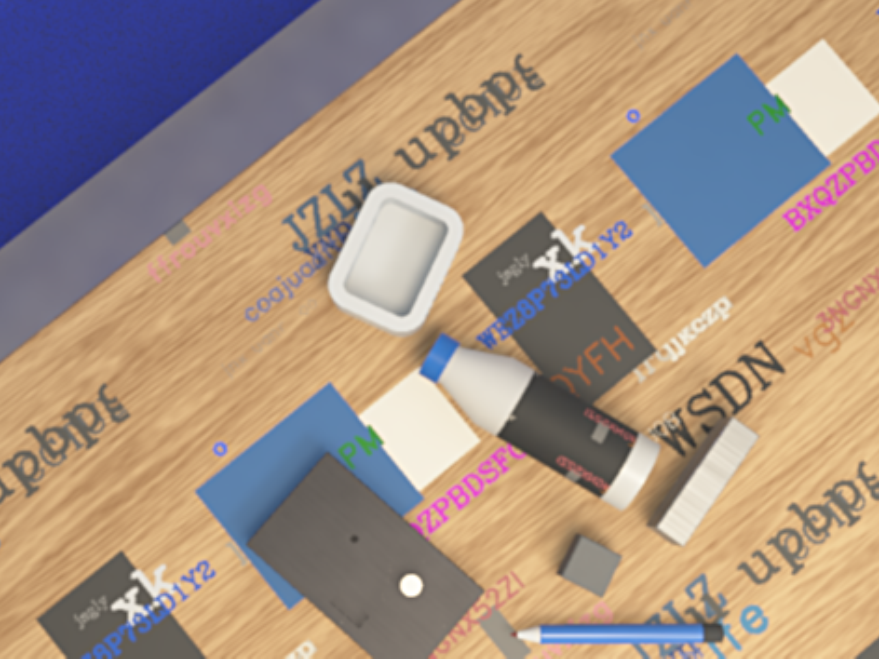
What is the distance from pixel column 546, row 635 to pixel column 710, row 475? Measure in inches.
6 inches
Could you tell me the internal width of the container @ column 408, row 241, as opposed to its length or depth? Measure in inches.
2 inches
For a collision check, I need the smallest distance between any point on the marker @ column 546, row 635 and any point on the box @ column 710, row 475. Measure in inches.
2 inches
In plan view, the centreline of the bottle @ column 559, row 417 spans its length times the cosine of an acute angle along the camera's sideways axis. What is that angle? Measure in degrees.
31 deg
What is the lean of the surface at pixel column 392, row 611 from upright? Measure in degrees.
90 deg
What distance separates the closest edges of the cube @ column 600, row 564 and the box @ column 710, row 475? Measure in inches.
1 inch
